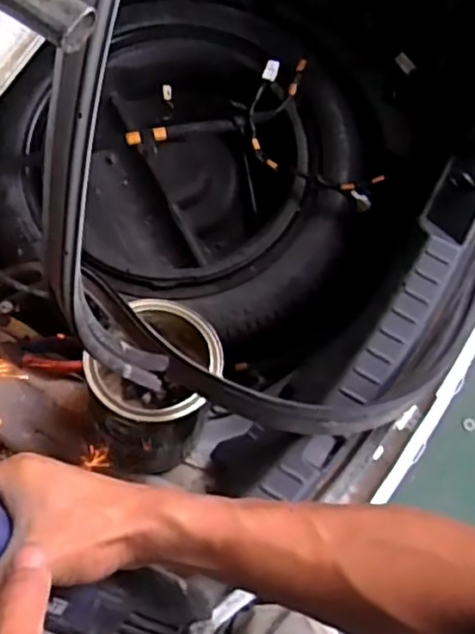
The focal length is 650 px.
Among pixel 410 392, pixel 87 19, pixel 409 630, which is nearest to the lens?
pixel 87 19

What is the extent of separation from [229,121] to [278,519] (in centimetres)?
67.2

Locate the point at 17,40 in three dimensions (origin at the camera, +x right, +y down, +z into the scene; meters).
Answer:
(-0.122, -0.154, 0.352)

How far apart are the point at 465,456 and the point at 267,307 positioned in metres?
0.739

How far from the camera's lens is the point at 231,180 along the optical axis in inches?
40.54

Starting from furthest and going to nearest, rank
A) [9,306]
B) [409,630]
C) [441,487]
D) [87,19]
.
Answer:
1. [441,487]
2. [9,306]
3. [409,630]
4. [87,19]

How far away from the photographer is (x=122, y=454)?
2.686 feet

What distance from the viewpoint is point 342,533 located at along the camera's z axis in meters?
0.381

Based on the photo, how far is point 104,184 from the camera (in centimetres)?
103.6

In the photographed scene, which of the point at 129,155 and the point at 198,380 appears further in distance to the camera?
the point at 129,155

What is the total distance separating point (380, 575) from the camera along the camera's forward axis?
1.217 ft

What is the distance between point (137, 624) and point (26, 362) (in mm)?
522

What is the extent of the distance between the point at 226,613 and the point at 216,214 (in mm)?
630

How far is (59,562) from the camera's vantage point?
354mm

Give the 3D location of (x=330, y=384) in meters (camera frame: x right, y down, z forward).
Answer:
(0.091, 0.066, 0.649)

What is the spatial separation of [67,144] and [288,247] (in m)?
0.564

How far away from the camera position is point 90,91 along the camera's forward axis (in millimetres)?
358

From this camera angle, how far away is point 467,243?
0.691 m

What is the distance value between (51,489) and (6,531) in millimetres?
32

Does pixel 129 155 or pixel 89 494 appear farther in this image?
pixel 129 155

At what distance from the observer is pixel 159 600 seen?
0.434 meters

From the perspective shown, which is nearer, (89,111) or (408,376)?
(89,111)

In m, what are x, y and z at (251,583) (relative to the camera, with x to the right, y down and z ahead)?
(0.008, 0.153, 0.387)
